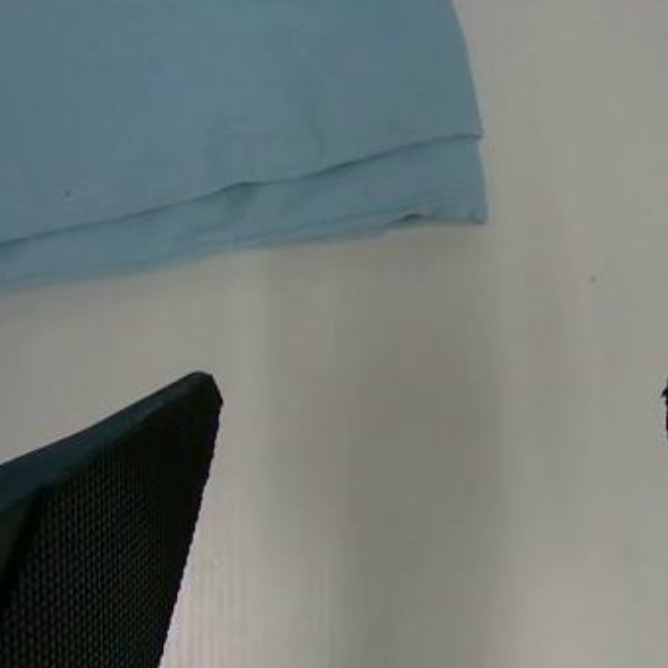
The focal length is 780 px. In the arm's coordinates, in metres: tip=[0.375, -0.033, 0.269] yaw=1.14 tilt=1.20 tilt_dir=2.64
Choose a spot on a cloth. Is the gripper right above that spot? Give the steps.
Cloth: at (119, 42)
Where the gripper would land: (343, 480)
Offset right in the picture ~ -0.126 m
Offset up in the picture ~ 0.213 m
Picture right, in the arm's axes = (cos(yaw), sin(yaw)) = (cos(1.14), sin(1.14)) = (0.418, 0.909)
Picture up, in the arm's axes = (-sin(yaw), cos(yaw)) = (-0.909, 0.418)
Move = offset right * picture right + offset up * picture up = -0.126 * (0.418, 0.909) + 0.213 * (-0.909, 0.418) = (-0.246, -0.026) m
Target = tip + move = (0.375, -0.033) + (-0.246, -0.026) = (0.129, -0.059) m
Distance to move = sqrt((-0.246)**2 + (-0.026)**2) = 0.247 m
Lined up (within 0.02 m)? 0.247 >= 0.02, so no
